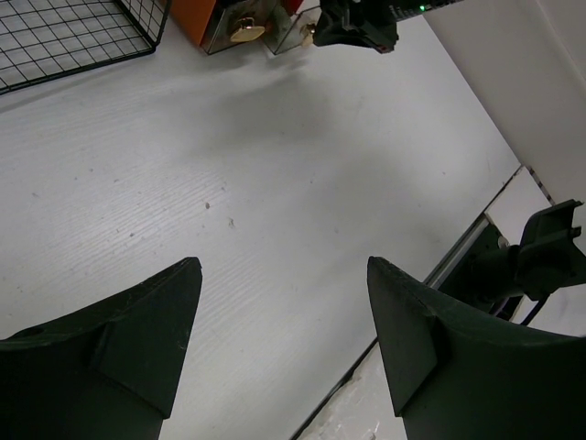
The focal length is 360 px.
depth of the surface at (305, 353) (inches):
13.1
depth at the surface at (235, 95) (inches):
15.2
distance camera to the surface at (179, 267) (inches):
5.0
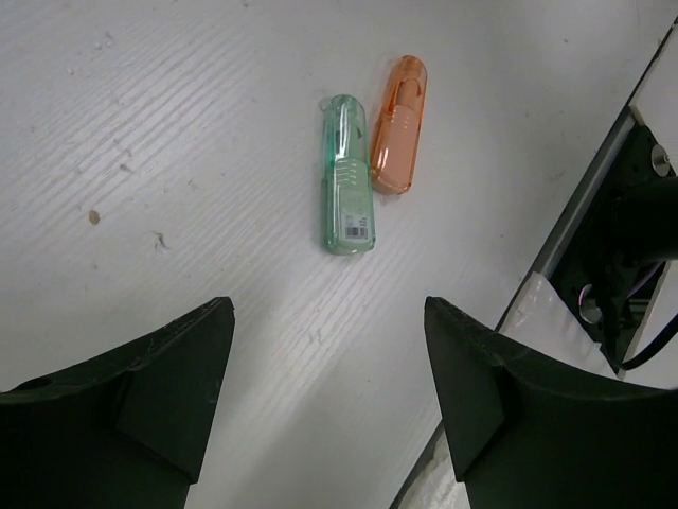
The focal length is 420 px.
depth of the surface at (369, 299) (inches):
9.0
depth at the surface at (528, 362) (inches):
3.3
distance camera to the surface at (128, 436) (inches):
3.0
